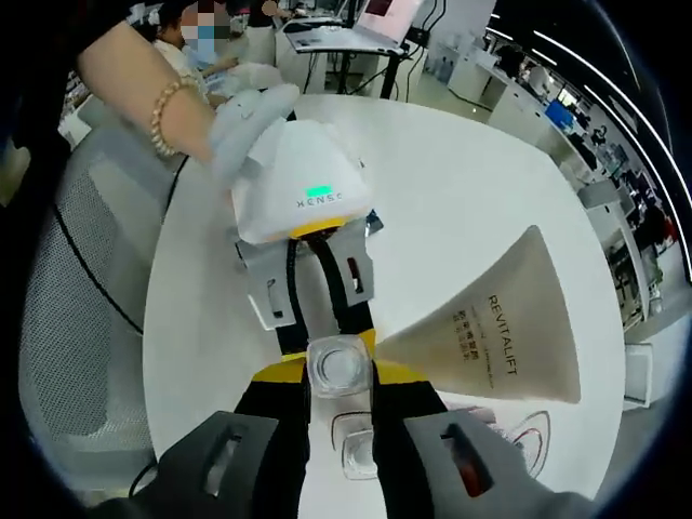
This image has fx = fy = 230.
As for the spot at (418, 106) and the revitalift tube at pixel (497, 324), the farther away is the spot at (418, 106).
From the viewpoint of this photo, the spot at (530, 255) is 55mm away.
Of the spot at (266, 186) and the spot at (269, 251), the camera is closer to the spot at (266, 186).
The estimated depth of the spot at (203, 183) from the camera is 282mm.
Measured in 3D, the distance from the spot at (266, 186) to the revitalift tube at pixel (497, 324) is 100mm.
